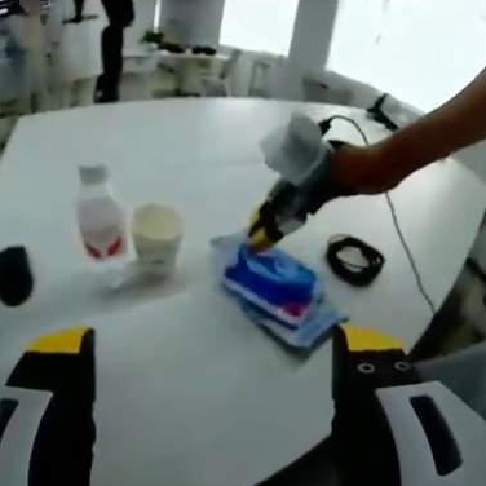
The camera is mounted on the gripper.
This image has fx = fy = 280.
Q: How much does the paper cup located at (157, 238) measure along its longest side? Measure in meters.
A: About 0.094 m
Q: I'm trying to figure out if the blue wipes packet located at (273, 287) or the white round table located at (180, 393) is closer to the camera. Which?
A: The white round table
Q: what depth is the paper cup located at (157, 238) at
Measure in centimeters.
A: About 32.0 cm
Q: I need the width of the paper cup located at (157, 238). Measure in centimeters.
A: About 6.1 cm
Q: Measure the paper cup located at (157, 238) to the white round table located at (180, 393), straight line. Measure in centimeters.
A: About 18.2 cm
